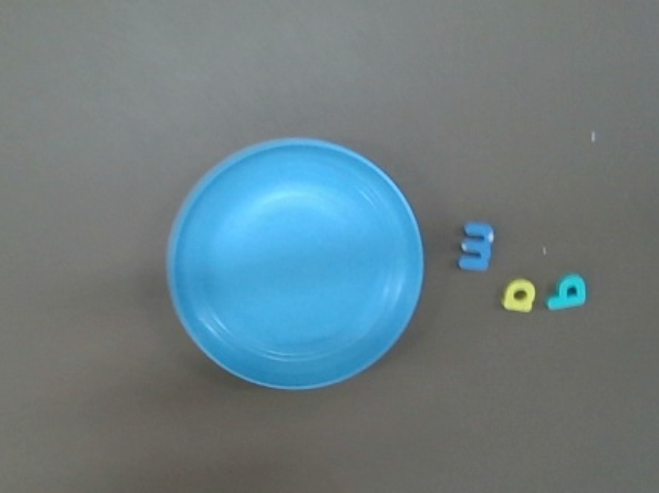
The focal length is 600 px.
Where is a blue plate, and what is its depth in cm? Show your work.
Position in the image: (295, 259)
Endpoints: (169, 264), (423, 264)
Apparent size = 423 - 169 = 254 px
Actual size ≈ 19.7 cm
Distance = focal length × actual size / apparent size = 600 × 19.7 / 254 = 46.5 cm
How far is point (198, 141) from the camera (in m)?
0.458
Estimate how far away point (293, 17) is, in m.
0.433
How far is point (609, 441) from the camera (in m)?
0.533
